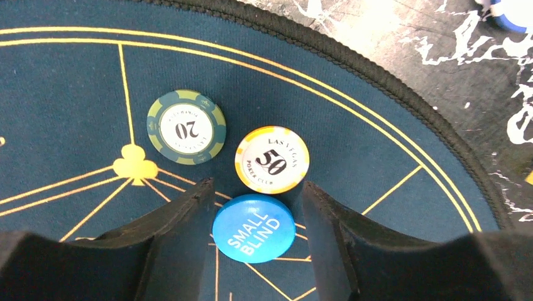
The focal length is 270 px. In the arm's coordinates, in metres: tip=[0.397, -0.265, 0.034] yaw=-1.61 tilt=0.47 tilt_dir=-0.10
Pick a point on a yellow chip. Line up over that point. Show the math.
Yellow chip: at (271, 160)
Spot straight below the gripper: (257, 182)
Error right in the picture ≈ 0.007 m
Error up in the picture ≈ 0.013 m
Picture right, in the arm's axes = (cos(yaw), sin(yaw)) = (cos(-1.61), sin(-1.61)) = (-0.039, -0.999)
Picture up, in the arm's axes = (-sin(yaw), cos(yaw)) = (0.999, -0.039)
Move = error right * picture right + error up * picture up = 0.007 * (-0.039, -0.999) + 0.013 * (0.999, -0.039) = (0.013, -0.007) m
Target = tip + move = (0.397, -0.265) + (0.013, -0.007) = (0.410, -0.272) m
Length of the move = sqrt(0.013^2 + (-0.007)^2) = 0.015 m
Already lined up (within 0.02 m)? 0.015 < 0.02, so yes
